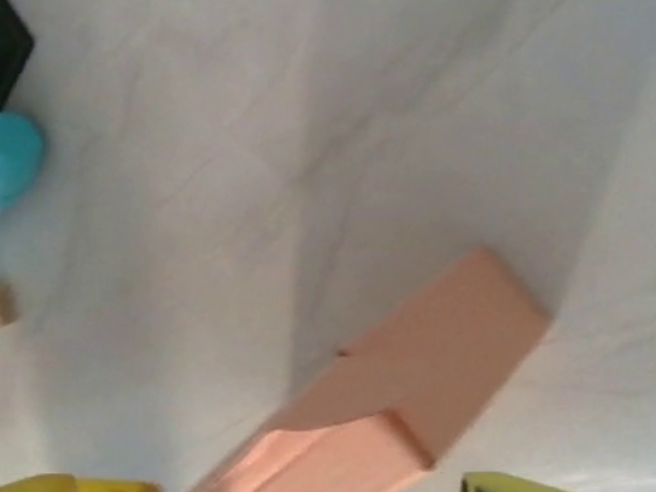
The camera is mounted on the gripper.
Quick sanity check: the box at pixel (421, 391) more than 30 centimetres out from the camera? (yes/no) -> no
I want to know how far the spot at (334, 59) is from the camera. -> The camera is separated from the spot at (334, 59) by 30.1 centimetres.
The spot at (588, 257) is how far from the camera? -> The depth of the spot at (588, 257) is 26.8 centimetres.
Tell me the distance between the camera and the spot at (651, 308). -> The distance from the camera to the spot at (651, 308) is 26.1 centimetres.
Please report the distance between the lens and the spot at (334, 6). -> The z-distance from the camera to the spot at (334, 6) is 29.4 centimetres.
